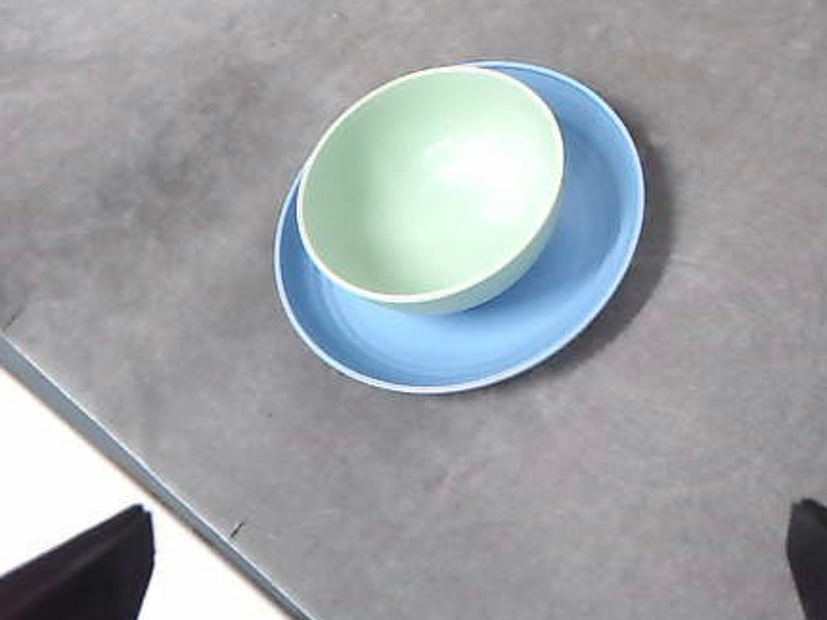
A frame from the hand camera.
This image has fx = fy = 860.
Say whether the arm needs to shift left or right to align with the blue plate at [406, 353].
left
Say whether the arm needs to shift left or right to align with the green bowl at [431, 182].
left
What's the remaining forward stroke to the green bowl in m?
0.36 m
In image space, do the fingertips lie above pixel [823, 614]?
yes
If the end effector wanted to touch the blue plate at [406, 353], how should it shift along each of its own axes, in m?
left by 0.03 m, then down by 0.10 m, then forward by 0.30 m
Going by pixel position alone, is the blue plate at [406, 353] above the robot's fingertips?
yes
